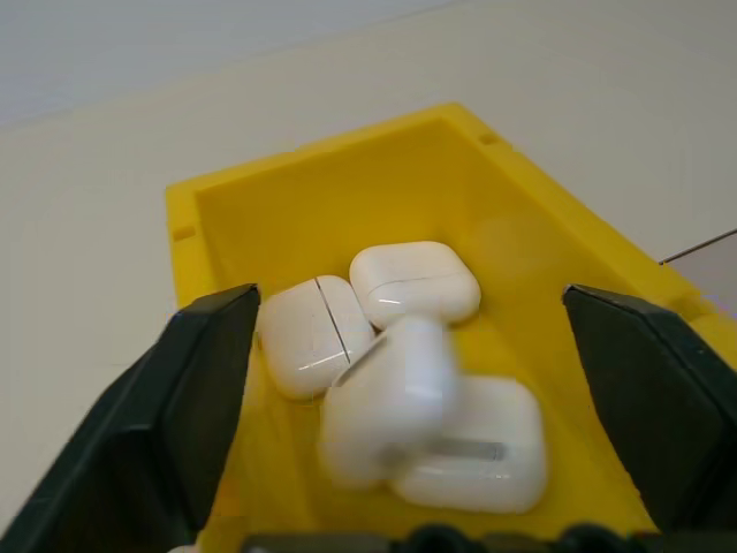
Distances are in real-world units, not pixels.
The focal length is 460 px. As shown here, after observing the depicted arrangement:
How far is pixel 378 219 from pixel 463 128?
5.1 centimetres

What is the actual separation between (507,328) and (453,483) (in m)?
0.070

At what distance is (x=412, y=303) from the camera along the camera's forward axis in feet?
0.574

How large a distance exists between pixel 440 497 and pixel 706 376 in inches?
3.54

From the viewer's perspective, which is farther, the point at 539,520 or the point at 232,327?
the point at 539,520

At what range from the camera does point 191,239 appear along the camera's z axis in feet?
0.455

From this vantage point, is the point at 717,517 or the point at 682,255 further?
the point at 682,255

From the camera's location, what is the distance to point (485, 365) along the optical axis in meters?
0.178

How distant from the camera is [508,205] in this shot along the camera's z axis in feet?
0.510

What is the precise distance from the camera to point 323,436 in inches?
5.54

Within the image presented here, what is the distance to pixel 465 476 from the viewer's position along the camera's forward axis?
13.2 centimetres

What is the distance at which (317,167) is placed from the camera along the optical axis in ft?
0.552

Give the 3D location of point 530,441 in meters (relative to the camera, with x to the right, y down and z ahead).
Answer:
(0.049, 0.049, 0.136)

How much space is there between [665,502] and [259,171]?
0.142 metres

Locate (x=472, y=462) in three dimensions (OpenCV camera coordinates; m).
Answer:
(0.030, 0.054, 0.133)

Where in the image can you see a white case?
[387,403]

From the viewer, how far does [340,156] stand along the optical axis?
170mm

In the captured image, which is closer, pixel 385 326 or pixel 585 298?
pixel 585 298
